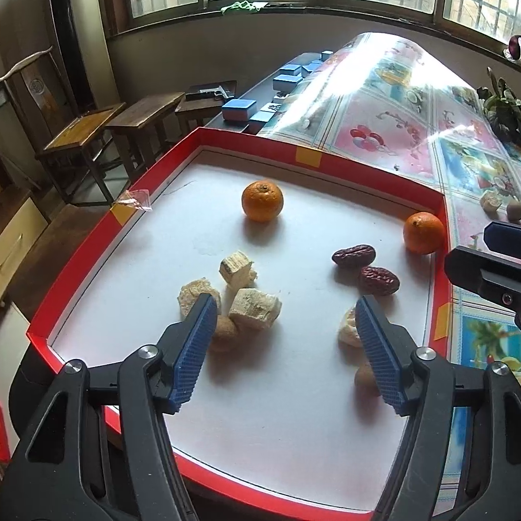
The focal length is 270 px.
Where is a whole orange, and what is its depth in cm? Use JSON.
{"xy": [262, 198], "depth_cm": 20.4}
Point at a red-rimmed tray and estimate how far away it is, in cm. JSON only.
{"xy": [275, 430], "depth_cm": 12.8}
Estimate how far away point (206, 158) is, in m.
0.277
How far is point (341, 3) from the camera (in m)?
0.973
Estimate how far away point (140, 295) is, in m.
0.176
